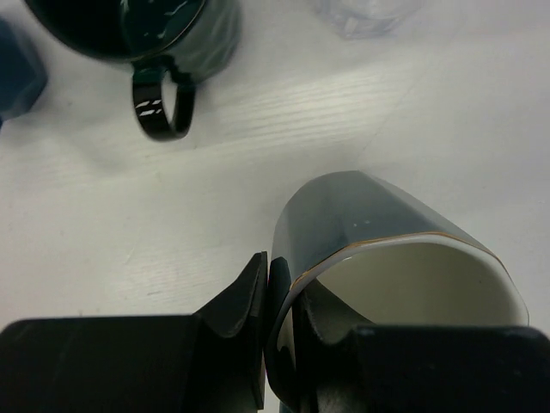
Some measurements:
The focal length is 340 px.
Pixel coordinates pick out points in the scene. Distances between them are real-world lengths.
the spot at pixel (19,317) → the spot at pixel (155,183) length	158 mm
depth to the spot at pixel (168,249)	246 mm
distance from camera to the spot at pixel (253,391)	86 mm
